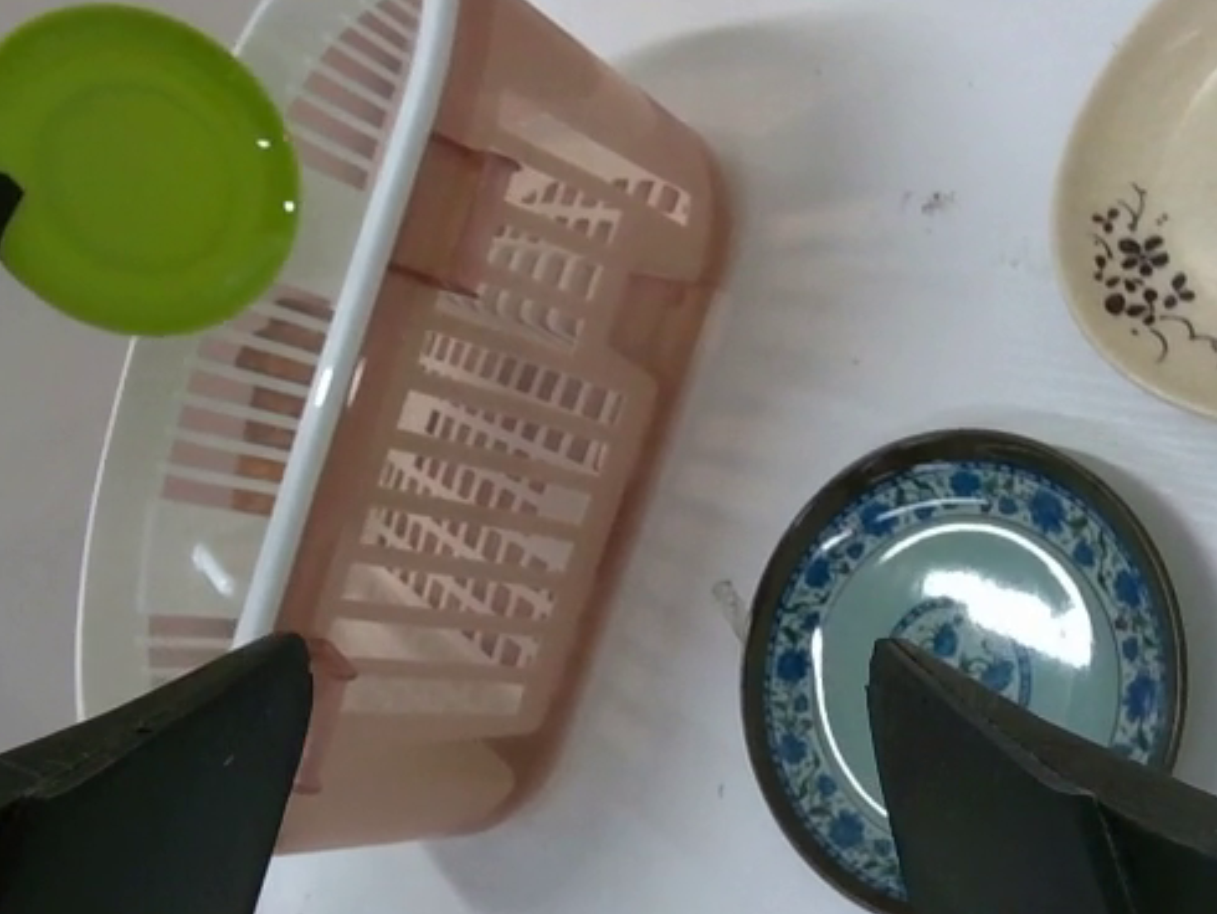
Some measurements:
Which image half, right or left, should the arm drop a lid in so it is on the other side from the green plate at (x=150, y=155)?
right
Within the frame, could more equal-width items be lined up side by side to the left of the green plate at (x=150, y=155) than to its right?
no
